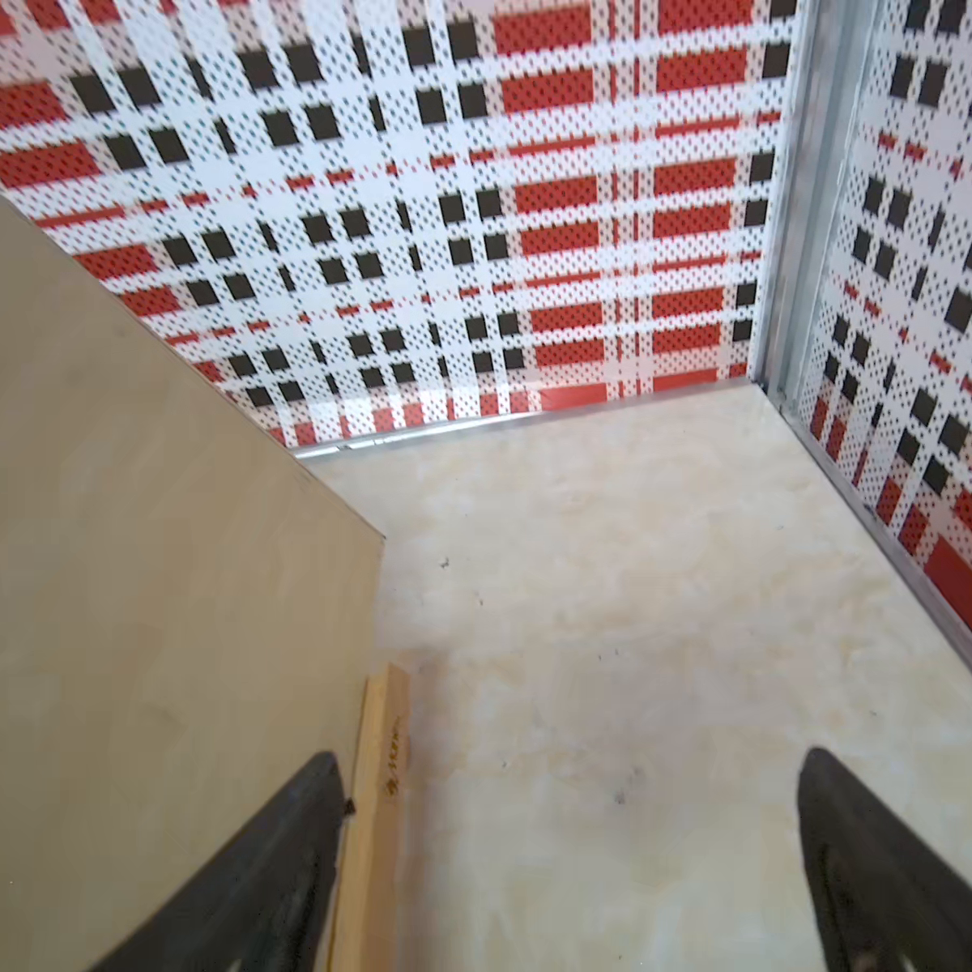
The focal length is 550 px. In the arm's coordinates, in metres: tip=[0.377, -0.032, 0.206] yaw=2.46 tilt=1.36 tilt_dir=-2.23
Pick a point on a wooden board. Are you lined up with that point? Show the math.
Wooden board: pixel (371, 841)
Spot straight below the gripper: below the picture
Offset right in the picture: about -0.091 m
Offset up in the picture: about 0.045 m
Picture right, in the arm's axes = (cos(yaw), sin(yaw)) = (cos(2.46), sin(2.46)) = (-0.777, 0.630)
Picture up, in the arm's axes = (-sin(yaw), cos(yaw)) = (-0.630, -0.777)
Move = offset right * picture right + offset up * picture up = -0.091 * (-0.777, 0.630) + 0.045 * (-0.630, -0.777) = (0.042, -0.092) m
Target = tip + move = (0.377, -0.032) + (0.042, -0.092) = (0.419, -0.124) m
Length of the move = sqrt(0.042^2 + (-0.092)^2) = 0.101 m
Lined up (within 0.02 m)? 0.101 >= 0.02, so no
